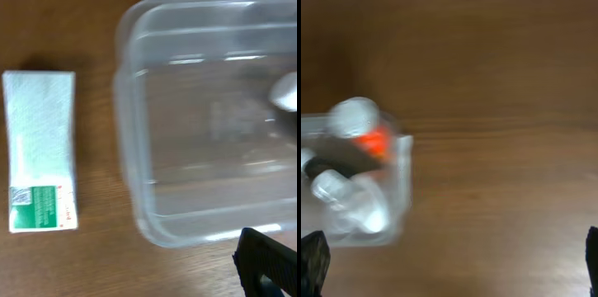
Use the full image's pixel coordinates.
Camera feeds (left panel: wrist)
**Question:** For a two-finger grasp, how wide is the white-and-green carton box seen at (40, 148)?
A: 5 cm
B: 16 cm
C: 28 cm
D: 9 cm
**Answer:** A

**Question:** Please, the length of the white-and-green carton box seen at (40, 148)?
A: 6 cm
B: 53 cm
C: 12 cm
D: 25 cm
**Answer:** C

